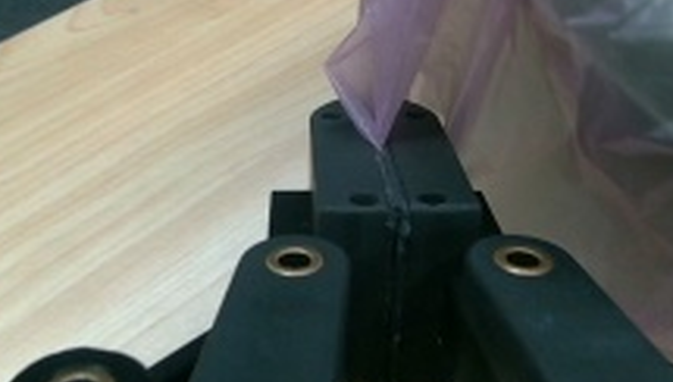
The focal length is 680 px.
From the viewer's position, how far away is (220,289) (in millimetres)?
254

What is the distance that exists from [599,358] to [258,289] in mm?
33

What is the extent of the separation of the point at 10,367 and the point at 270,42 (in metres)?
0.182

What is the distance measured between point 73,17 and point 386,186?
0.976 ft

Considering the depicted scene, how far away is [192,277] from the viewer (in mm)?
256

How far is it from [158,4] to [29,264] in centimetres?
15.3

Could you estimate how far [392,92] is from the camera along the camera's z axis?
10.9 centimetres

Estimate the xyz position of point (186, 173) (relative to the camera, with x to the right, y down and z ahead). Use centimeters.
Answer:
(-6.3, -0.7, 28.3)

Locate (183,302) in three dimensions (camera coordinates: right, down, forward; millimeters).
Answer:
(-56, 40, 251)

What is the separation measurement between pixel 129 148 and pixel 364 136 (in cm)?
20.9

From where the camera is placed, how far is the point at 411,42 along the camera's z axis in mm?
110

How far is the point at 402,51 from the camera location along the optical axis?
0.361ft

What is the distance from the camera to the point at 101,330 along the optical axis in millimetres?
244

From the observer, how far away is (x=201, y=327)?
24.5cm

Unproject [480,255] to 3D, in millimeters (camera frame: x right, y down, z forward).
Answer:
(16, 7, 79)

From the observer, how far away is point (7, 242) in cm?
26.3

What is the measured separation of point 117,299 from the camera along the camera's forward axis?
0.823 feet

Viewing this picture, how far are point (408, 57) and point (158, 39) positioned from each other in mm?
246
